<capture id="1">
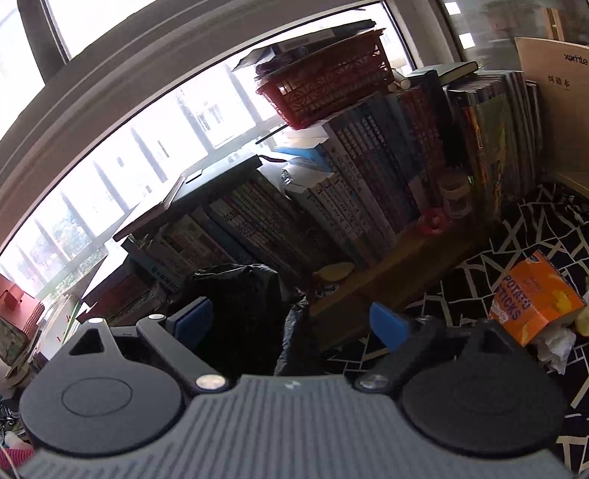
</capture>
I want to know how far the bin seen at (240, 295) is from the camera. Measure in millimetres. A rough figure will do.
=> About 292 millimeters.
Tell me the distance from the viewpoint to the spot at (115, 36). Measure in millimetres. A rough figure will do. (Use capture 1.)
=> About 294 millimeters.
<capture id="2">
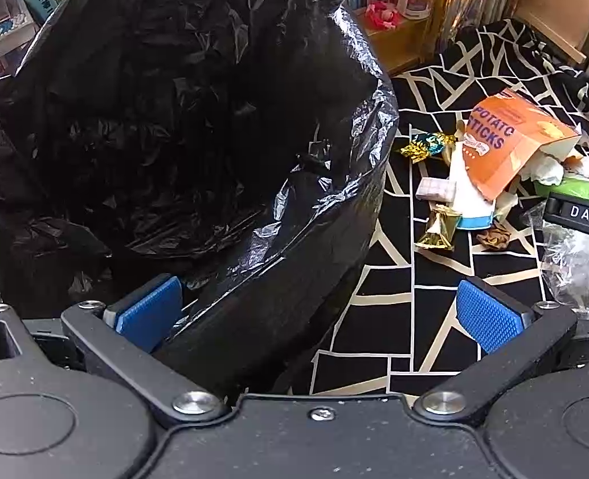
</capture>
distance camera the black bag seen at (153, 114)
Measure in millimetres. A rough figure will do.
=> About 336 millimeters.
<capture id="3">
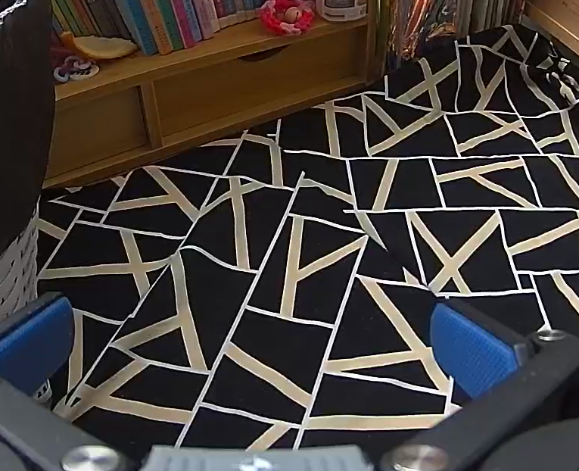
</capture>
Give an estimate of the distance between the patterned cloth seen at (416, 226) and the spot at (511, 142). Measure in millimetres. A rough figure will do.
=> About 164 millimeters.
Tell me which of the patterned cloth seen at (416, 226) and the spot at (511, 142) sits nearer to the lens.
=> The patterned cloth seen at (416, 226).
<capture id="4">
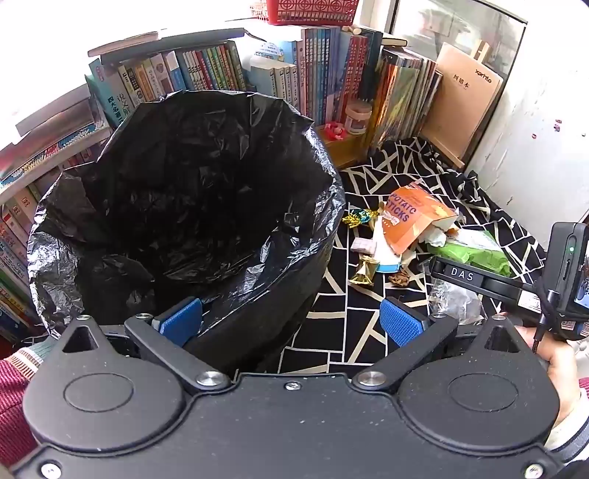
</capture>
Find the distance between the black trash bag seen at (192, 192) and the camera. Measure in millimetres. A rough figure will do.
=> About 344 millimeters.
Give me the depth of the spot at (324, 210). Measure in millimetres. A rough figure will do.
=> About 190 millimeters.
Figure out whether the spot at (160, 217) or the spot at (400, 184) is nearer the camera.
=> The spot at (160, 217).
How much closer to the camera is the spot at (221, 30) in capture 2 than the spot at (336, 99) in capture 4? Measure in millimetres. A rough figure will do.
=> 255 millimeters.
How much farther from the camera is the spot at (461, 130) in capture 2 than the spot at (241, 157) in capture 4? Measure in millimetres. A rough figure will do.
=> 166 millimeters.
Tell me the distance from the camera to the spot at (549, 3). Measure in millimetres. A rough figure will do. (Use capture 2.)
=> About 536 millimeters.
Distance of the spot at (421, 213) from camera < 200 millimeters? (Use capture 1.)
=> Nope.
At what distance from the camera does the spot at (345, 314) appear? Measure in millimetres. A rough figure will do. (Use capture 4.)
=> About 396 millimeters.
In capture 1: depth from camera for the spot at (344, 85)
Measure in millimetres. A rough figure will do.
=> About 354 millimeters.
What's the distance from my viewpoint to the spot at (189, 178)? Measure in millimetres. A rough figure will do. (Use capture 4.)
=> About 331 millimeters.
